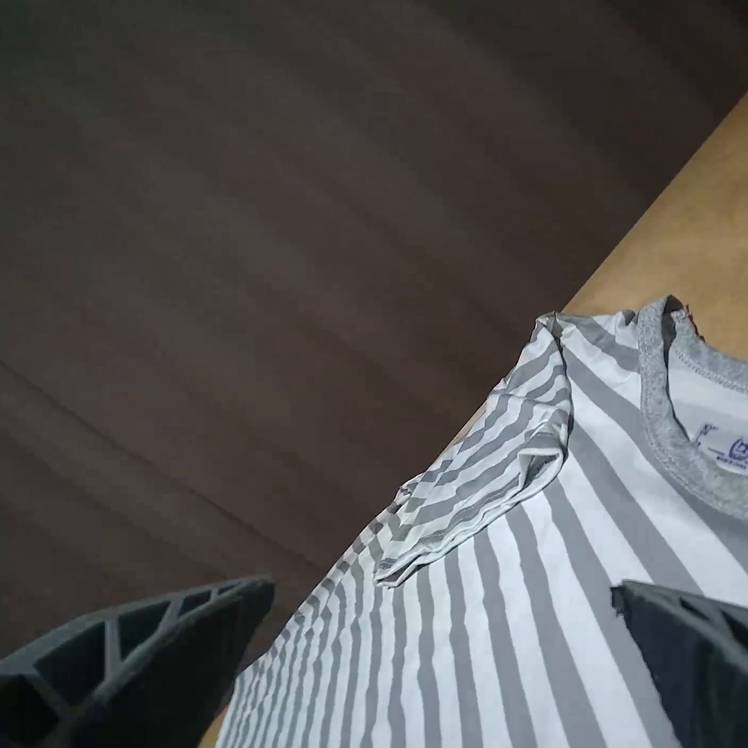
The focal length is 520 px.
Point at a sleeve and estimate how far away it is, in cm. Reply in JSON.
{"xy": [514, 452], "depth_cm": 35.9}
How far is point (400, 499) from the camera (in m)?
0.48
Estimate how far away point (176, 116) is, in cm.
80.0
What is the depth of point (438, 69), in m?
0.79
